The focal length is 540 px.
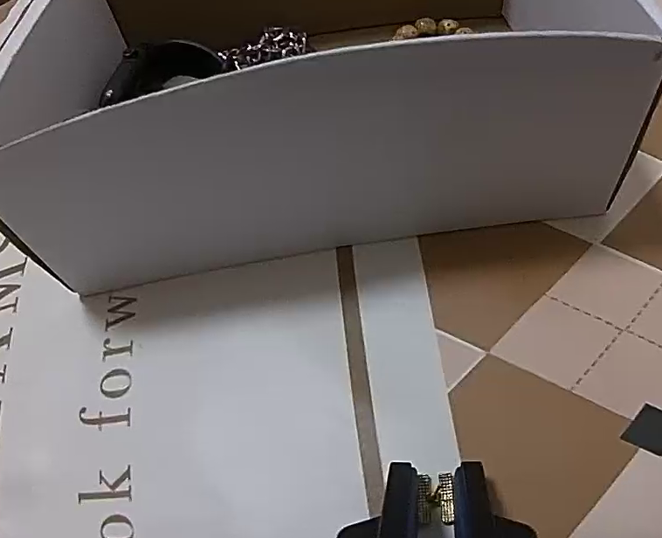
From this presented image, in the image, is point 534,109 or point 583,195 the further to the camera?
point 583,195

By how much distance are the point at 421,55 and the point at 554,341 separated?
84mm

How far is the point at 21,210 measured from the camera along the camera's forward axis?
12.9 centimetres

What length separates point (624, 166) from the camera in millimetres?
135

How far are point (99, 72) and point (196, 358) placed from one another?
0.124 meters

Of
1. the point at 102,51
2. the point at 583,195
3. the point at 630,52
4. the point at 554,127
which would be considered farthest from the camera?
the point at 102,51

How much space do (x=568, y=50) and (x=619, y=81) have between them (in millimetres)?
18

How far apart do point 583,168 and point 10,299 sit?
201 millimetres

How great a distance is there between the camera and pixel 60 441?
0.146 m

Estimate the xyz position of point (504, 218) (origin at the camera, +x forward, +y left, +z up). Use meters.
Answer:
(0.155, -0.051, 0.016)

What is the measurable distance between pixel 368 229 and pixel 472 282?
3.4 centimetres

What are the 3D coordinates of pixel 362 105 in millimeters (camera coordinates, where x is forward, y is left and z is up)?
(114, -6, 36)

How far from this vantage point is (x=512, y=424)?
0.127 metres

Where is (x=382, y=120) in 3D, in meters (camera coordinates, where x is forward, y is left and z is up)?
(0.119, -0.011, 0.034)

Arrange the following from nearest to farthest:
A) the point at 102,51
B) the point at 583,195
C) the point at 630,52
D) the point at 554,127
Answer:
1. the point at 630,52
2. the point at 554,127
3. the point at 583,195
4. the point at 102,51

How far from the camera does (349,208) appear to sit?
0.146m

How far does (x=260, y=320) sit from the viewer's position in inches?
6.12

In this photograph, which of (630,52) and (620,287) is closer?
(630,52)

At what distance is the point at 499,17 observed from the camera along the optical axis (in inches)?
8.40

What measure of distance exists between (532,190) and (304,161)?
0.065 meters

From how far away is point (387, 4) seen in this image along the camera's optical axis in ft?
0.688

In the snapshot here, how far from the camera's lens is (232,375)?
0.148 m
